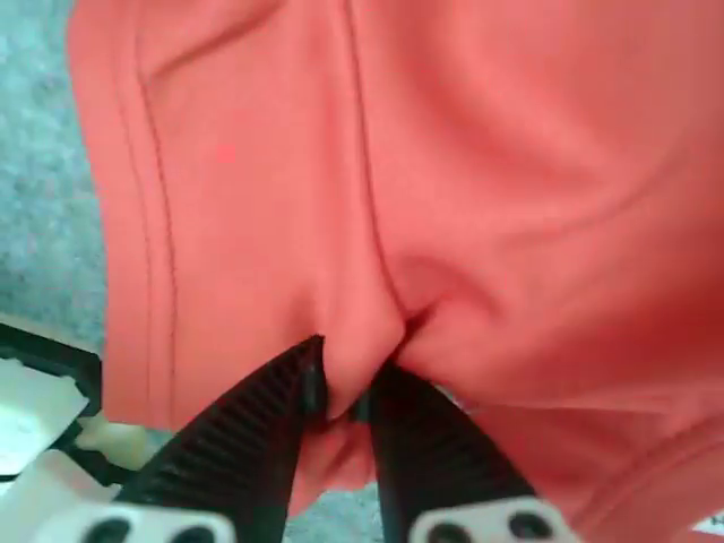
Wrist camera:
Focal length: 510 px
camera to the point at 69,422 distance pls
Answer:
~147 mm
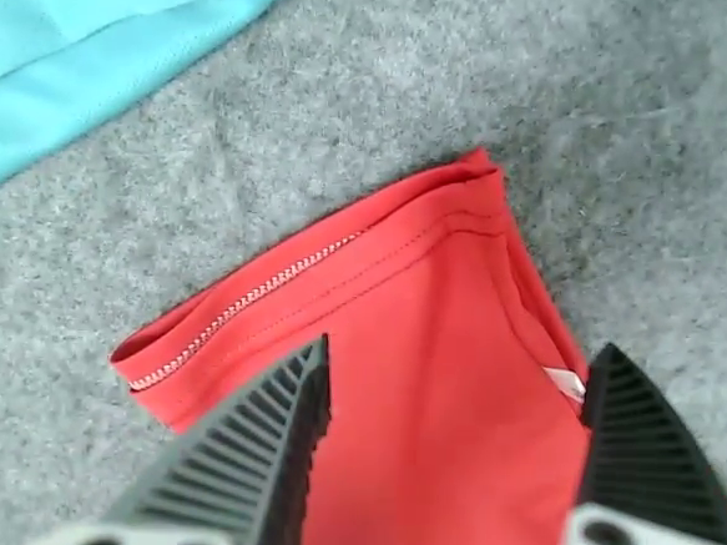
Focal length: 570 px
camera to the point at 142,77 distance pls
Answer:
~154 mm
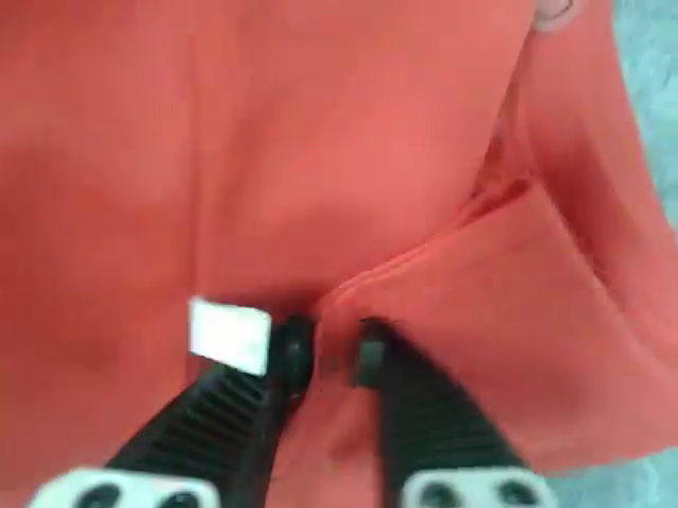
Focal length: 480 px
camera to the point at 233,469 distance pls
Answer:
~83 mm
